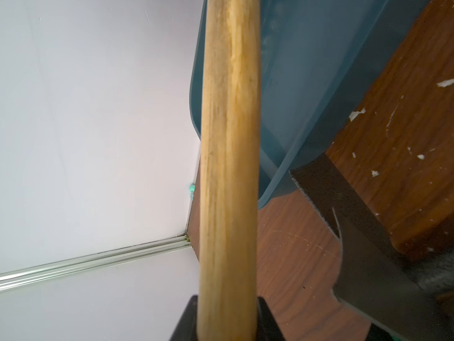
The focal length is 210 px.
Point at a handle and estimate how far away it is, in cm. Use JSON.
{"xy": [230, 139], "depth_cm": 7.9}
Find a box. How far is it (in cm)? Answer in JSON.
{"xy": [296, 74], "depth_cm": 24.1}
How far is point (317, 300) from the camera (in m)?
0.24
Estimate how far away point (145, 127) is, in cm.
45.4
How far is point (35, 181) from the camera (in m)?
0.41
